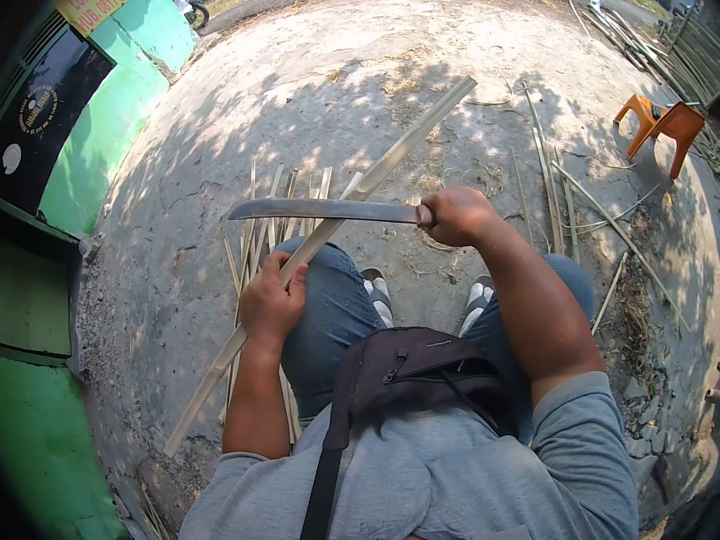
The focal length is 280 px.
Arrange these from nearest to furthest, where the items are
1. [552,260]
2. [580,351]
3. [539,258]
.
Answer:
[580,351], [539,258], [552,260]

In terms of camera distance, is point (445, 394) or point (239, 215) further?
point (239, 215)

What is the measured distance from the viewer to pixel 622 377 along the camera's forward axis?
0.552 m

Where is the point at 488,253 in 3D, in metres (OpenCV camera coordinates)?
(0.163, -0.022, 0.325)

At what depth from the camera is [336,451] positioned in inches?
8.52

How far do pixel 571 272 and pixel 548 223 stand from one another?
0.534m

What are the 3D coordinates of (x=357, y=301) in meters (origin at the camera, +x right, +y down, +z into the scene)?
(-0.004, 0.049, 0.436)

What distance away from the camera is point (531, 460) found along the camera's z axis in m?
0.186

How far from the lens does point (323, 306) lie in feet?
1.331

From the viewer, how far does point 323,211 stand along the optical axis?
1.267 ft

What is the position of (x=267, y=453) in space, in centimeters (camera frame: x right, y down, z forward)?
(-13.7, 25.7, 31.3)

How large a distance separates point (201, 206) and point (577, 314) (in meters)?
1.221

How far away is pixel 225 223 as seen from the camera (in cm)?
94.2

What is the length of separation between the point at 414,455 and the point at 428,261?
0.607 m

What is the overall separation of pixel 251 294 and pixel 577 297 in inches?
18.20

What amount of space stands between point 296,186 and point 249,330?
69.8 cm

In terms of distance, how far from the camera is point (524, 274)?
28.6 centimetres

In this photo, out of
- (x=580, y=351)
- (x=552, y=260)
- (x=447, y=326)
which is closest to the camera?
(x=580, y=351)

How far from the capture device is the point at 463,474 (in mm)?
194

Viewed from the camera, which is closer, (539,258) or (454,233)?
(539,258)

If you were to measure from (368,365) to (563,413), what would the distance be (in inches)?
9.25

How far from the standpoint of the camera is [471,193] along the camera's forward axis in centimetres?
36.4

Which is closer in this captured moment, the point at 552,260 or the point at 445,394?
the point at 445,394
